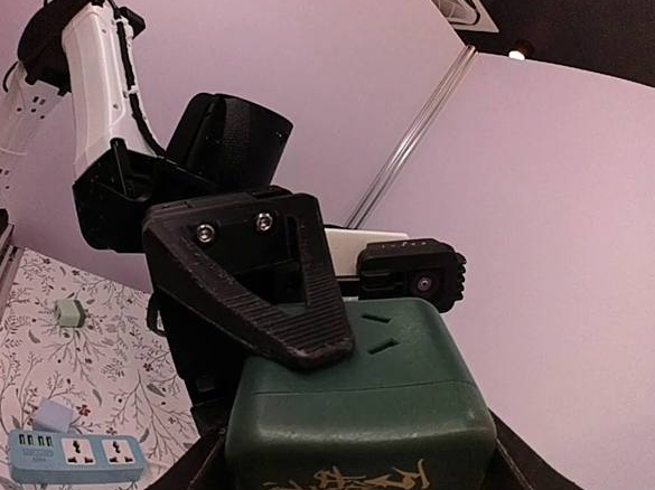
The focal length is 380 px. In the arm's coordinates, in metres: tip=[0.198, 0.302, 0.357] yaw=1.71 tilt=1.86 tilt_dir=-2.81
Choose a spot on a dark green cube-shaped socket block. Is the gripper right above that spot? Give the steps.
Dark green cube-shaped socket block: pixel (390, 425)
Where the gripper would land: (355, 429)
Offset right in the image ≈ -0.006 m (measured in the arm's xy plane; from this camera angle, the point appears right of the landing spot)
Offset up in the image ≈ -0.028 m
Image right, in the arm's axes = (cos(yaw), sin(yaw)) = (cos(1.71), sin(1.71)) = (-0.139, 0.990)
Image up, in the arm's axes = (-sin(yaw), cos(yaw)) = (-0.990, -0.139)
Move = offset right × image right + offset up × image up = -0.006 × (-0.139, 0.990) + (-0.028) × (-0.990, -0.139) = (0.029, -0.002) m
Goal = tip + move = (0.198, 0.302) + (0.029, -0.002) = (0.227, 0.300) m
Distance to move = √(0.029² + (-0.002)²) = 0.029 m
Lined up (within 0.02 m)? 0.029 ≥ 0.02, so no
